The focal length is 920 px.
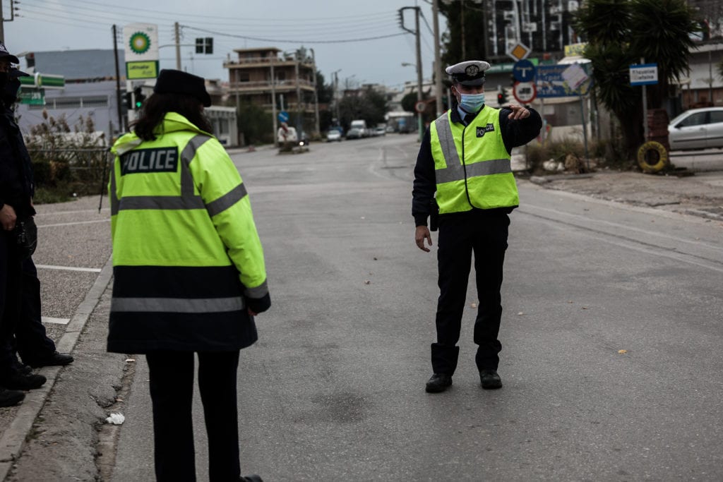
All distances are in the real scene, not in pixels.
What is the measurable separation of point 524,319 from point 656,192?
11160 millimetres

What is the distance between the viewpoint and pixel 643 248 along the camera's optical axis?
10836mm

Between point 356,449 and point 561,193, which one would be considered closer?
point 356,449

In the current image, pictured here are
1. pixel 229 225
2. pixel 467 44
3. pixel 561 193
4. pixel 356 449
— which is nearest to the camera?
pixel 229 225

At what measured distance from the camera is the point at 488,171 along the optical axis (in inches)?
206

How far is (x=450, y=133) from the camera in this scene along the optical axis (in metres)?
5.34

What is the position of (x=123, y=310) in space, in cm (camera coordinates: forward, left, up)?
(349, 91, -26)

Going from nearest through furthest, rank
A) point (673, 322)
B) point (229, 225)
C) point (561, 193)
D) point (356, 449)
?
point (229, 225)
point (356, 449)
point (673, 322)
point (561, 193)

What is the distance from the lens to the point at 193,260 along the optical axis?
3439mm

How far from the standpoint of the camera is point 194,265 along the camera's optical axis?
3.44 m

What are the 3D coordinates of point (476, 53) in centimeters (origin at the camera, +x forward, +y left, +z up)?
(5900, -740, 1206)

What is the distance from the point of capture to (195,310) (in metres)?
3.44

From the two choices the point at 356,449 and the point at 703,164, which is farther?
the point at 703,164

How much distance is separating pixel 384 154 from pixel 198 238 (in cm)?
4017

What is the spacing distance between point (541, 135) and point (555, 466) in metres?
25.9

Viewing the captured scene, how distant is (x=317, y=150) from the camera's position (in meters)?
56.7

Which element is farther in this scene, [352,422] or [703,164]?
[703,164]

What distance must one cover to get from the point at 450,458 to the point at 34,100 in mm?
38127

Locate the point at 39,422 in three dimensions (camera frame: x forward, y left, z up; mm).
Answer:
(4891, 1719, -970)

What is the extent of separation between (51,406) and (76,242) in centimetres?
853

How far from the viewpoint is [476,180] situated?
17.2ft

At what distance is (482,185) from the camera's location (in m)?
5.23

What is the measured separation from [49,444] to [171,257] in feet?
5.59
